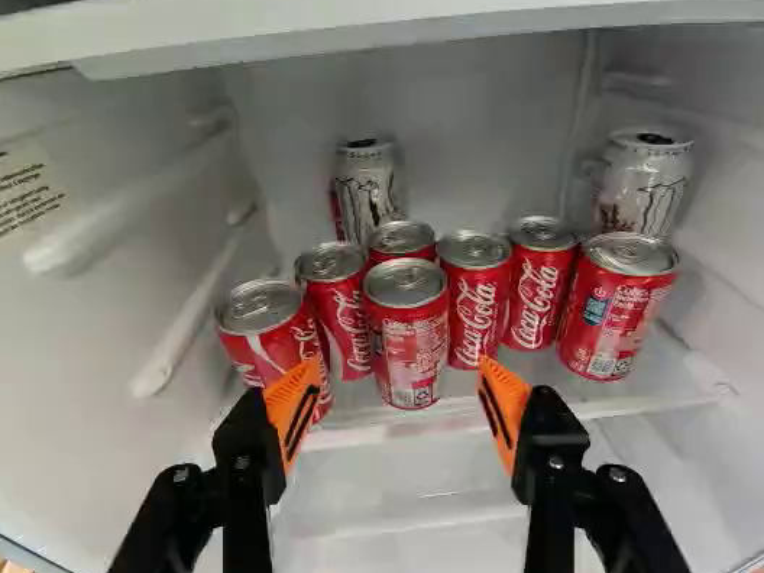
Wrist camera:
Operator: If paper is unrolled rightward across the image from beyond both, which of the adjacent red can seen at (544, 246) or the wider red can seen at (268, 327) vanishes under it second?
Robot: the adjacent red can
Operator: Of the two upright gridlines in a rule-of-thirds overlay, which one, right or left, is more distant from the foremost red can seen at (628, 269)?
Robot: left
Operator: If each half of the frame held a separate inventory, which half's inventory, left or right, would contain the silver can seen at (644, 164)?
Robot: right
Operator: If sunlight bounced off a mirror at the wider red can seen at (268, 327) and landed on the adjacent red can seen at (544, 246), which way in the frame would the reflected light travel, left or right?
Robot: right
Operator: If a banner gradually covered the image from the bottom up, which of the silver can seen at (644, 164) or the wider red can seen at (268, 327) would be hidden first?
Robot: the wider red can
